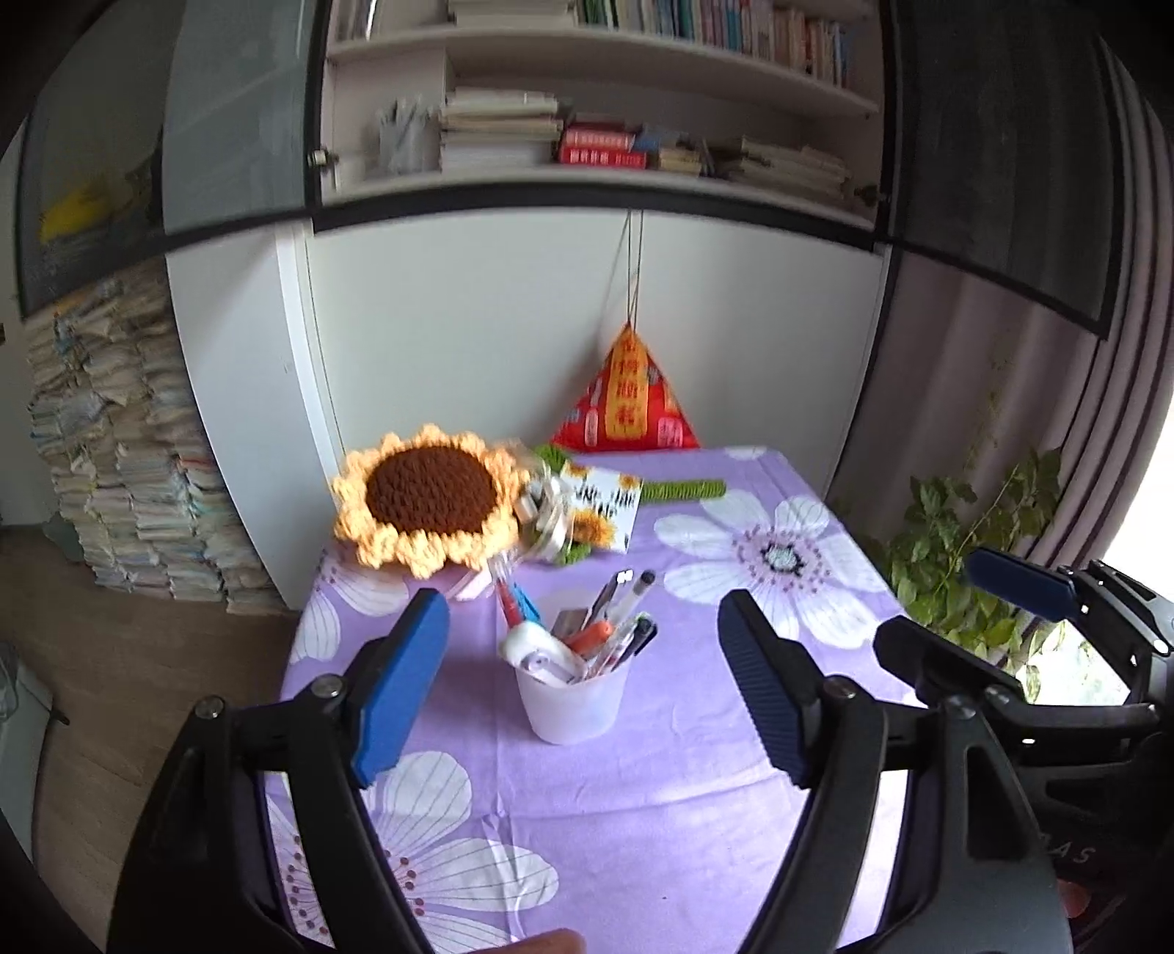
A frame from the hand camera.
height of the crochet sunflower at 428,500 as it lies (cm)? ~8.6 centimeters
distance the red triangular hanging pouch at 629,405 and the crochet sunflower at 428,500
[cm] ~33.8 centimeters
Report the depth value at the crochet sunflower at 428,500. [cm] ~39.5 centimeters
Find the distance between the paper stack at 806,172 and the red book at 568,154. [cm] ~51.7 centimeters
